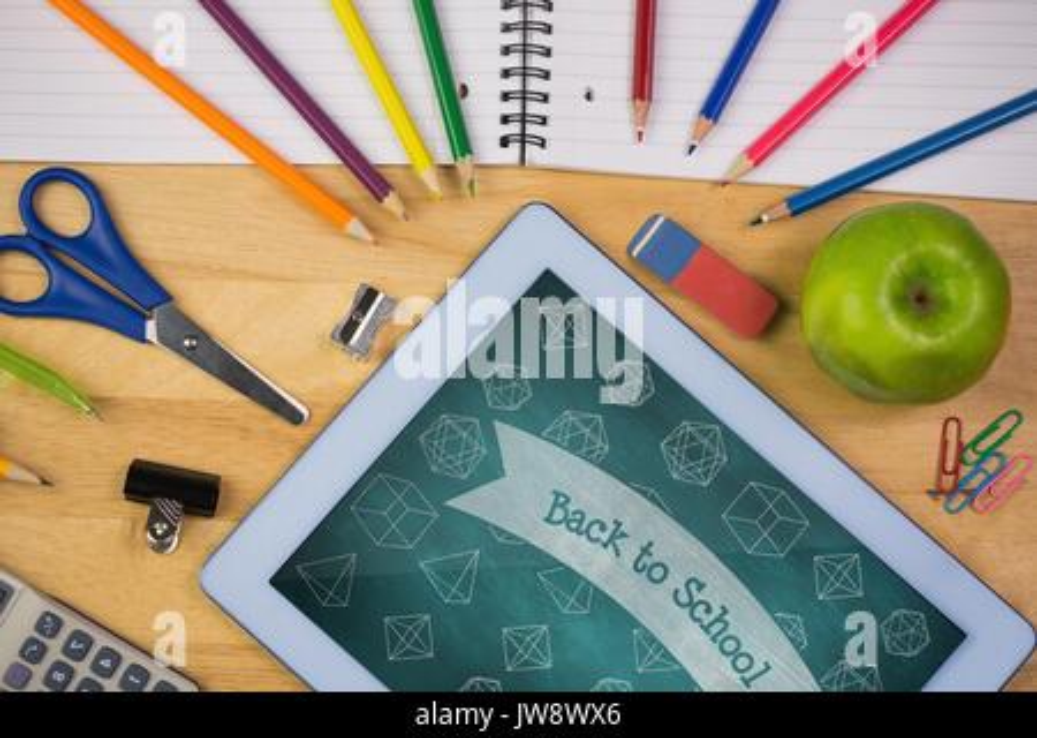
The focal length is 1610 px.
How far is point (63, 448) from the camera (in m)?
0.581
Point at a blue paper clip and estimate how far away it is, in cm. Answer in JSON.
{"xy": [978, 478], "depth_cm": 57.5}
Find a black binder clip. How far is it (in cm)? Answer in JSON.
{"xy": [169, 499], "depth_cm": 57.2}
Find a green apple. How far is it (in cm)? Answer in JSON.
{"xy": [906, 305], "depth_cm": 53.2}
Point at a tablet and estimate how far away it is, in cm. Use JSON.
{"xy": [591, 517], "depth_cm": 57.4}
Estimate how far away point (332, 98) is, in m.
0.584
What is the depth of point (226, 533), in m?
0.578
